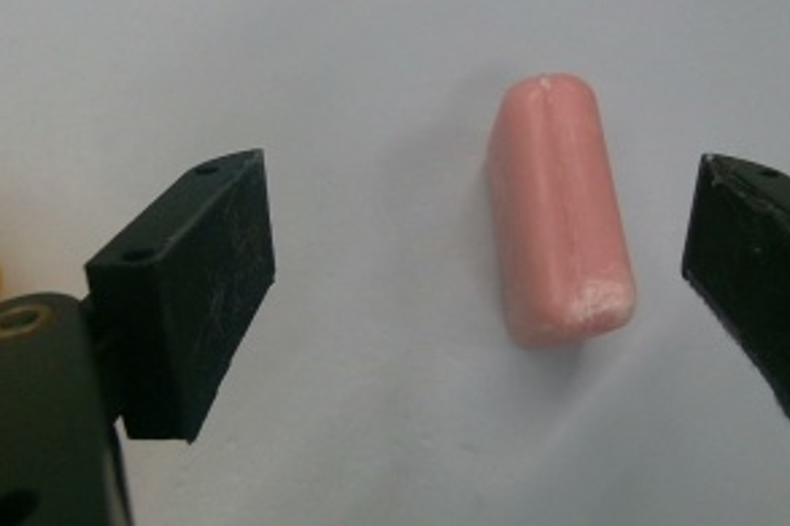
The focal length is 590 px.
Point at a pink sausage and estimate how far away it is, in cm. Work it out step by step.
Location: (562, 254)
Edges: (529, 78), (576, 338)
Size in pixels = sqrt((576 - 529)^2 + (338 - 78)^2) = 264 px
Actual size ≈ 7.6 cm
Distance from the camera = focal length * actual size / size in pixels = 590 * 7.6 / 264 = 17.0 cm
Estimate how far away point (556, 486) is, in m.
0.186
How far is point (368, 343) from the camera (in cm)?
19.9
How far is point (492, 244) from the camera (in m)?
0.213
